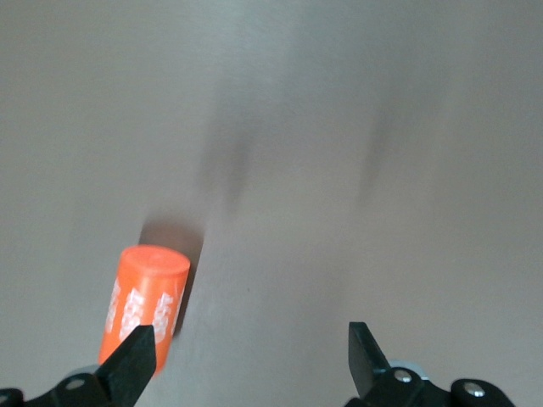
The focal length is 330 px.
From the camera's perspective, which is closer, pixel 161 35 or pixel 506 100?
pixel 161 35

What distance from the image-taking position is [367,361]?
118 millimetres

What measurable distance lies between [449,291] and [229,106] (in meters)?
0.223

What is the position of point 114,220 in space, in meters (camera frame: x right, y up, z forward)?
(-0.117, -0.009, 0.239)

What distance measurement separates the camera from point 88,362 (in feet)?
0.834

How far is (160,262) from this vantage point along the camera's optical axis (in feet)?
0.720

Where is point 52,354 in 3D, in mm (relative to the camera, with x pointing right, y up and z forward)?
(-171, -114, 251)

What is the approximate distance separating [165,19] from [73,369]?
0.269m

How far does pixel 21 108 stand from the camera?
22.3 cm

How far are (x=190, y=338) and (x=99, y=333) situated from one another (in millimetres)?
70

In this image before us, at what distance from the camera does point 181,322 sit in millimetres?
254

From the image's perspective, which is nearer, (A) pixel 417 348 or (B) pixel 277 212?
(B) pixel 277 212

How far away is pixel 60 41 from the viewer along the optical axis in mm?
218

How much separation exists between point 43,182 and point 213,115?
0.130 metres

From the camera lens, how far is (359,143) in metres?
0.240

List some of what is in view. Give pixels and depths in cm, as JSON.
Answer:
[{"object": "smooth orange cylinder", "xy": [145, 301], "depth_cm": 20.6}]

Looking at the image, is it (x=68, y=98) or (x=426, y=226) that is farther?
(x=426, y=226)

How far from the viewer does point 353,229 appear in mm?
250
